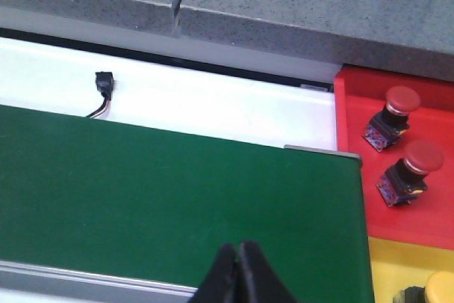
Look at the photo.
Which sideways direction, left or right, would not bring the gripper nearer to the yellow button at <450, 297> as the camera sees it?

Left

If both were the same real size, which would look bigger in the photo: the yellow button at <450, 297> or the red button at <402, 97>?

The yellow button

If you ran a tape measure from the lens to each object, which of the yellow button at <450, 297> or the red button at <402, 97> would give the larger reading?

The red button

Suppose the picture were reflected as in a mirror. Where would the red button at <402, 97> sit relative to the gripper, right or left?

Left

